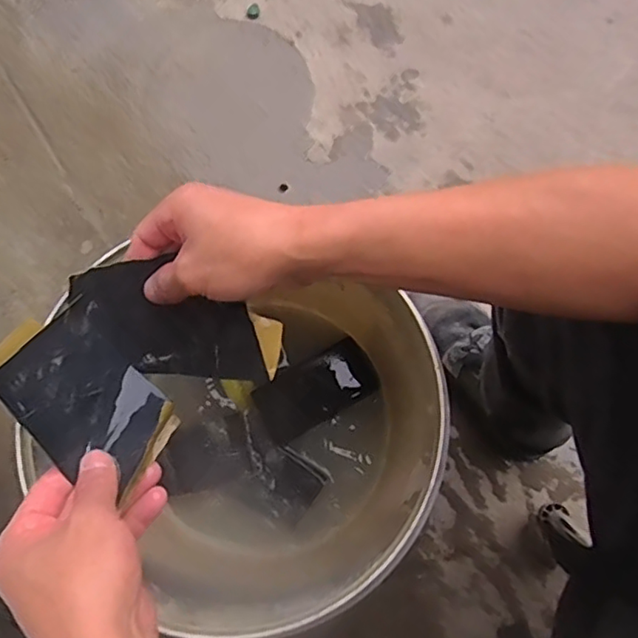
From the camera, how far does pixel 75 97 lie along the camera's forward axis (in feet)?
2.899

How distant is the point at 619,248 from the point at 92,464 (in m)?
0.310

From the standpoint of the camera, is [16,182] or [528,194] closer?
[528,194]

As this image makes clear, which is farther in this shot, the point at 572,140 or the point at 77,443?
the point at 572,140

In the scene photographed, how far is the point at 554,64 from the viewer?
0.887 meters

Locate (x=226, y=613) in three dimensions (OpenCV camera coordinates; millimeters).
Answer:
(-67, 212, 429)

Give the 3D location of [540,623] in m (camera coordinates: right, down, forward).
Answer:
(0.267, 0.366, 0.719)

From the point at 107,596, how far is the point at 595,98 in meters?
0.926

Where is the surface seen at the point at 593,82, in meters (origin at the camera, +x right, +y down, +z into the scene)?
(0.426, -0.368, 0.882)

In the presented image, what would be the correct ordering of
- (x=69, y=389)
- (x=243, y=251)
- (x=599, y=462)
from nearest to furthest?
(x=243, y=251) < (x=69, y=389) < (x=599, y=462)

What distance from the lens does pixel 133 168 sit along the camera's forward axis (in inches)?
33.76

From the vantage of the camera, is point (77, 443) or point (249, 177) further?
point (249, 177)

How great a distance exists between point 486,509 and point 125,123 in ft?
2.461

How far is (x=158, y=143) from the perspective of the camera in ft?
2.827

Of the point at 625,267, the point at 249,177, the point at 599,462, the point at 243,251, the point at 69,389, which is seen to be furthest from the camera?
the point at 249,177

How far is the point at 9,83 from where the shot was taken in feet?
2.933

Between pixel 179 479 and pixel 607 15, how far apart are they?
949 millimetres

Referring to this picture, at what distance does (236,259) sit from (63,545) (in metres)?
0.166

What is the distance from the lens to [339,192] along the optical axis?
85.3cm

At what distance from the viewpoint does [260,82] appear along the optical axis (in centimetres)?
88.5

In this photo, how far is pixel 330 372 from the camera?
2.189ft

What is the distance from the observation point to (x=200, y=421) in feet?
2.175

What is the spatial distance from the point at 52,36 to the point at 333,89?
0.459m
